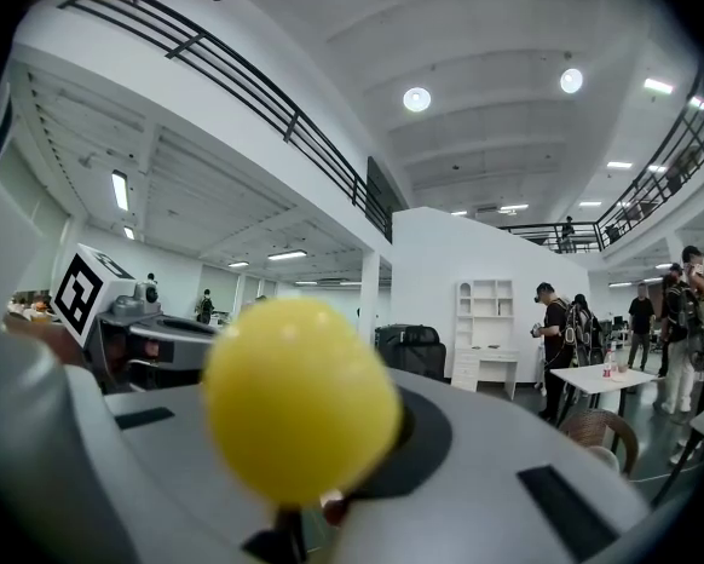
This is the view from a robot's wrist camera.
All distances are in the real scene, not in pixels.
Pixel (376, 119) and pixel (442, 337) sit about 5.3 m from each other.
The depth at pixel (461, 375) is 2.5 m.
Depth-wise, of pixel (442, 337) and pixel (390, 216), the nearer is pixel (442, 337).
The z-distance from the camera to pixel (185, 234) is 3.2 m.
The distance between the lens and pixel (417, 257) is 3.7 m.
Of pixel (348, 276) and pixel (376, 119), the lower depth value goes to pixel (376, 119).
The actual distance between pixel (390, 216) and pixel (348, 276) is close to 2.4 m.
